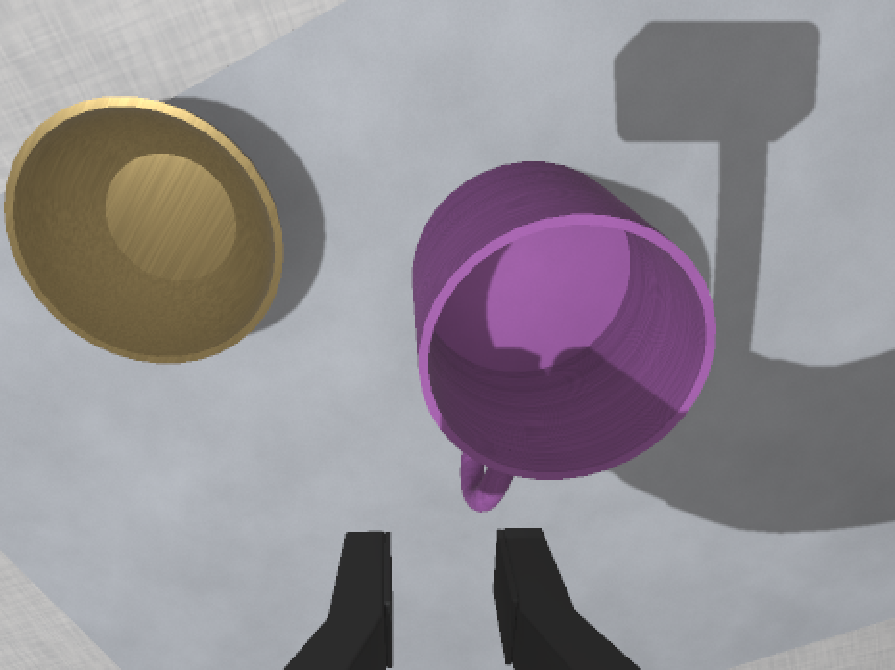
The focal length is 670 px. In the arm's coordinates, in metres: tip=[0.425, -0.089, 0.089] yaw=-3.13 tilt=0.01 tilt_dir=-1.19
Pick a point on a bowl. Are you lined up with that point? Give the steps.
Bowl: at (145, 229)
Going straight down, the gripper lands at: (428, 409)
Gap right in the image ~ -0.107 m
Gap up in the image ~ 0.039 m
Image right, in the arm's axes = (cos(yaw), sin(yaw)) = (cos(-3.13), sin(-3.13)) = (-1.000, -0.012)
Image up, in the arm's axes = (-sin(yaw), cos(yaw)) = (0.012, -1.000)
Move = gap right * image right + gap up * image up = -0.107 * (-1.000, -0.012) + 0.039 * (0.012, -1.000) = (0.107, -0.038) m
New position = tip + move = (0.425, -0.089) + (0.107, -0.038) = (0.532, -0.127) m
Distance to move = sqrt(0.107**2 + (-0.038)**2) = 0.114 m
Lined up (within 0.02 m)? 0.114 >= 0.02, so no
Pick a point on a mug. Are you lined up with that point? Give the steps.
Mug: at (554, 327)
Going straight down, the gripper lands at: (428, 409)
Gap right in the image ~ 0.056 m
Gap up in the image ~ -0.006 m, ignoring height (the point only appears above the landing spot because of the viewpoint)
Image right, in the arm's axes = (cos(yaw), sin(yaw)) = (cos(-3.13), sin(-3.13)) = (-1.000, -0.012)
Image up, in the arm's axes = (-sin(yaw), cos(yaw)) = (0.012, -1.000)
Move = gap right * image right + gap up * image up = 0.056 * (-1.000, -0.012) + (-0.006) * (0.012, -1.000) = (-0.056, 0.005) m
New position = tip + move = (0.425, -0.089) + (-0.056, 0.005) = (0.369, -0.084) m
Distance to move = sqrt((-0.056)**2 + 0.005**2) = 0.056 m
Lined up (within 0.02 m)? 0.056 >= 0.02, so no
